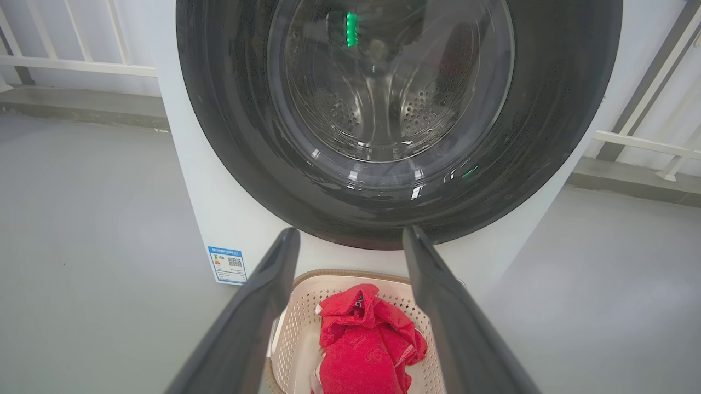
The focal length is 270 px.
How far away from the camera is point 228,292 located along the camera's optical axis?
2.021ft

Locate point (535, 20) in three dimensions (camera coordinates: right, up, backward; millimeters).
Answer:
(204, 212, -284)

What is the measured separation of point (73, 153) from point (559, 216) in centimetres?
199.0

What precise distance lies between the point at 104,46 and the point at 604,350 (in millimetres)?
1976

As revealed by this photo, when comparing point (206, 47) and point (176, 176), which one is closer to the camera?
point (206, 47)

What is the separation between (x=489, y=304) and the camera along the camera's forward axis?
2.262 feet

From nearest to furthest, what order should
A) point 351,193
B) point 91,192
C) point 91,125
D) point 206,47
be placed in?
point 206,47, point 351,193, point 91,192, point 91,125

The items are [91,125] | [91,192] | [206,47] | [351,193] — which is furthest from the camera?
[91,125]

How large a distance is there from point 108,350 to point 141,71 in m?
1.110

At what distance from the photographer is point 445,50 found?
1.173 feet

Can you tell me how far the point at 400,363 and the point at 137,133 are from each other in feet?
4.599

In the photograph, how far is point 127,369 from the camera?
18.17 inches

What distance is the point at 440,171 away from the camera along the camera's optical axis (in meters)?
0.430

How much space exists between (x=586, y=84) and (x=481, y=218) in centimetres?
21.2

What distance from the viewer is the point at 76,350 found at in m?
0.469

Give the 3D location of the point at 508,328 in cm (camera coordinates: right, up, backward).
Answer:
(38.3, -29.1, -63.8)

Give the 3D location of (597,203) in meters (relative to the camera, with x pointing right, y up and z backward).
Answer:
(1.172, 0.027, -1.227)

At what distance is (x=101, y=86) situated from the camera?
45.44 inches

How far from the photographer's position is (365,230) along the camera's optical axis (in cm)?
47.5

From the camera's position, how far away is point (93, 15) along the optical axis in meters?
0.949

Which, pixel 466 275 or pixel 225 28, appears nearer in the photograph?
pixel 225 28

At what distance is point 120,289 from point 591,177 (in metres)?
1.893
